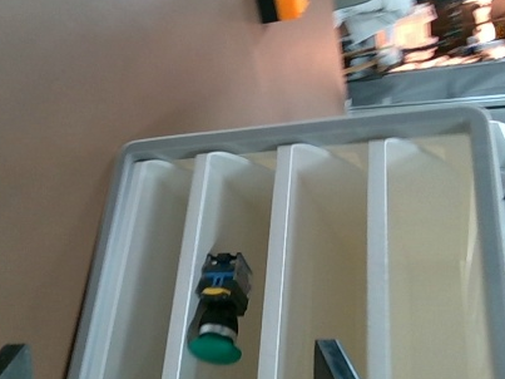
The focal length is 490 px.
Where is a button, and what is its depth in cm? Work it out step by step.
Location: (216, 314)
Opposite edges: (211, 362), (227, 252)
Apparent size = sqrt((227 - 211)^2 + (362 - 252)^2) = 111 px
True size ≈ 8.2 cm
Distance = focal length * true size / apparent size = 490 * 8.2 / 111 = 36.2 cm
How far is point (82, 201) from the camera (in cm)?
38.5
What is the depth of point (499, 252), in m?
0.28
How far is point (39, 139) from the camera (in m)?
0.35
